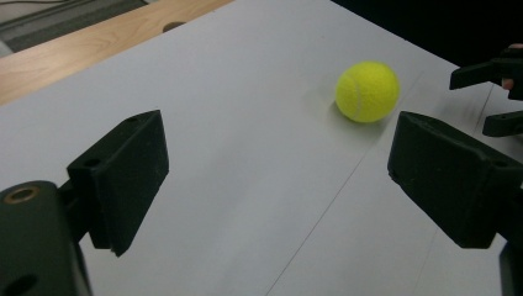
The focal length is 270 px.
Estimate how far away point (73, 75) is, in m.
0.294
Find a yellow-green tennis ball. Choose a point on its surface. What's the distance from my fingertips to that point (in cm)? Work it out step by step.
Where the fingertips would meet: pixel (273, 136), depth ≈ 10.8 cm
Yellow-green tennis ball: pixel (368, 88), depth ≈ 27.0 cm
Ahead = object depth − fingertip depth = 27.0 − 10.8 = 16.2 cm
Right of the fingertips ≈ 10.3 cm
Down from the fingertips ≈ -5.6 cm
Total distance = √(ahead² + right² + down²) = √(16.2² + 10.3² + (-5.6)²) = 20.0 cm
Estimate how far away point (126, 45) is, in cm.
36.8
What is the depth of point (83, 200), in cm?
6.7
